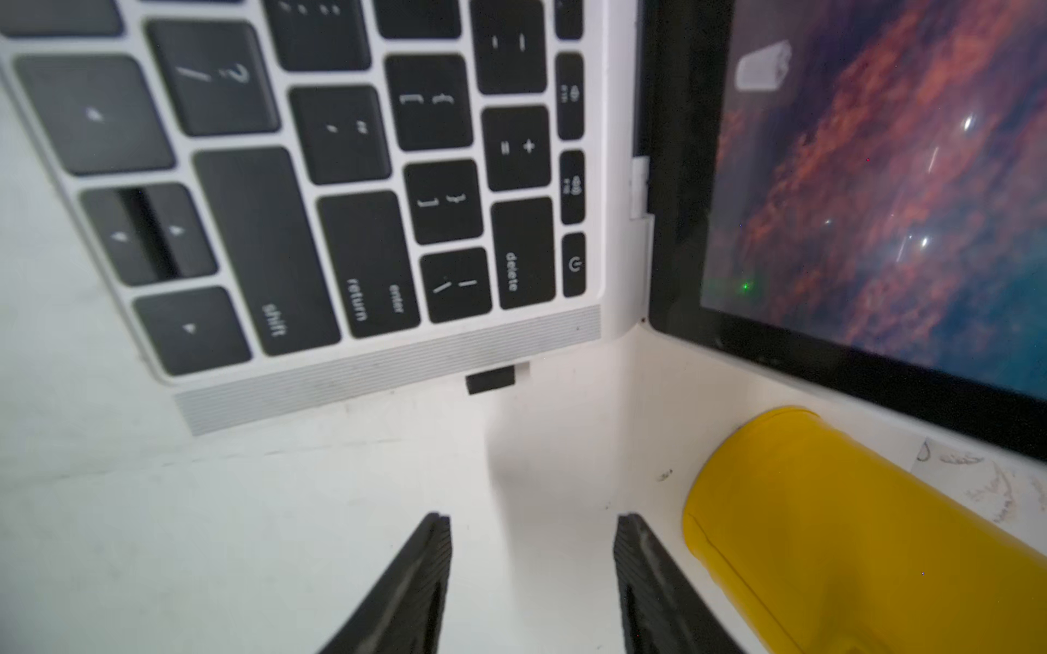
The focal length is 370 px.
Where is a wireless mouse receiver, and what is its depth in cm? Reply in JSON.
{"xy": [489, 379], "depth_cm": 11.0}
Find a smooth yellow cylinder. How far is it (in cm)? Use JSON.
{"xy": [821, 527], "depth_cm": 13.3}
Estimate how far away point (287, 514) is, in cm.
10.7
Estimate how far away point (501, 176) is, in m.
0.088
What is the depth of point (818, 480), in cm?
14.6
